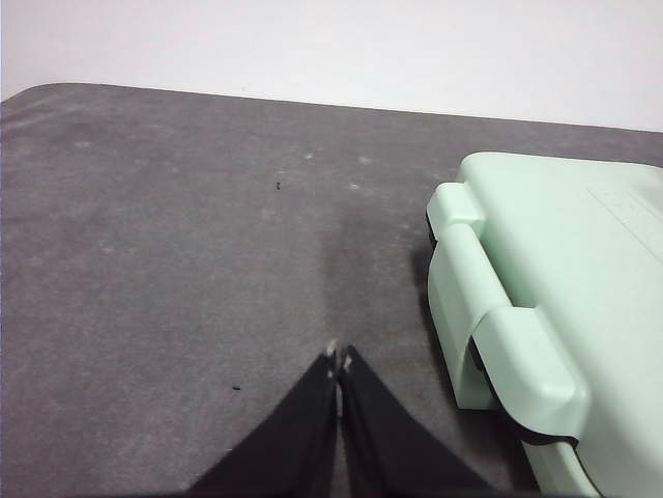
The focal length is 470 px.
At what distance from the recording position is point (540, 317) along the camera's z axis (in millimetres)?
203

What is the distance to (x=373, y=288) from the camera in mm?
333

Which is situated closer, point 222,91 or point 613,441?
point 613,441

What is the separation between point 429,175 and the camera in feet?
1.67

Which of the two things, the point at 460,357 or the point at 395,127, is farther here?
the point at 395,127

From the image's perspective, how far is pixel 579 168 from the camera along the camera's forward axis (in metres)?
0.33

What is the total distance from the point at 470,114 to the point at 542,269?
54.6 cm

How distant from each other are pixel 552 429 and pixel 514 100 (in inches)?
24.77

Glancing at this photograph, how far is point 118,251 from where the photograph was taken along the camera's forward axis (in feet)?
1.12

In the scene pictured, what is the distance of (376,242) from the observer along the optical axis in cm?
38.4

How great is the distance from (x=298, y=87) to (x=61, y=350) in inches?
20.28

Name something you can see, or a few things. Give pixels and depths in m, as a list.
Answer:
- flat cover [558,279]: 0.214 m

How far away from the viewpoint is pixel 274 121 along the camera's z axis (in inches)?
23.88

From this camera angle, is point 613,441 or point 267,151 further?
point 267,151

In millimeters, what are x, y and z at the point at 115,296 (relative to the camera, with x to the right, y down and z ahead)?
(-142, 30, 300)

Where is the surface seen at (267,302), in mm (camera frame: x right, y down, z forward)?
(-47, 35, 310)

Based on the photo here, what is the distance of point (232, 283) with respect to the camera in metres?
0.32

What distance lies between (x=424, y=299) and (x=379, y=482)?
0.26 m
